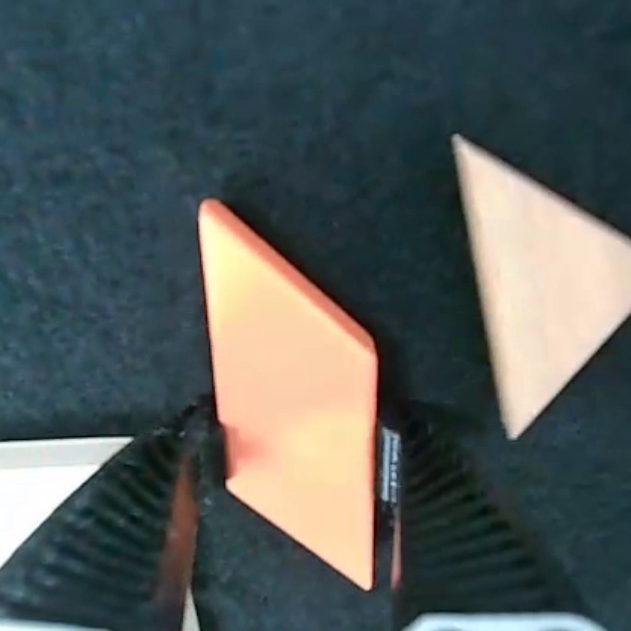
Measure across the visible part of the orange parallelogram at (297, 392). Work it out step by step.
True size ~ 2.8 cm
Edge pixels: (215, 401), (377, 384)
Apparent size = sqrt((377 - 215)**2 + (401 - 384)**2) = 163 px
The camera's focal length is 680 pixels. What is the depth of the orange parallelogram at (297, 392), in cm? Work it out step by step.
Depth = focal length * true size / apparent size = 680 * 2.8 / 163 = 11.7 cm
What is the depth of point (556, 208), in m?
0.091
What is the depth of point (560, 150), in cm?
9.7
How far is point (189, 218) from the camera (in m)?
0.103
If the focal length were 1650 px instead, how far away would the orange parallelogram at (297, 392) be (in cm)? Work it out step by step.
Depth = focal length * true size / apparent size = 1650 * 2.8 / 163 = 28.3 cm
